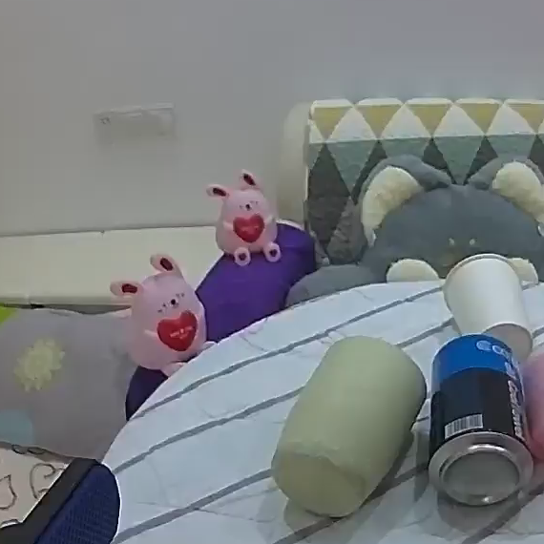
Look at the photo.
A grasp on the pale green cup seen at column 352, row 439 requires a jaw opening of about 3.0 inches.
The direct distance between the blue can seen at column 481, row 429 and the pale green cup seen at column 352, row 439 works out to 2.9 inches.
The blue can seen at column 481, row 429 is at a depth of 12.7 inches.
In camera coordinates, the pale green cup seen at column 352, row 439 has a depth of 13.0 inches.
The estimate for the length of the pale green cup seen at column 352, row 439 is 4.7 inches.
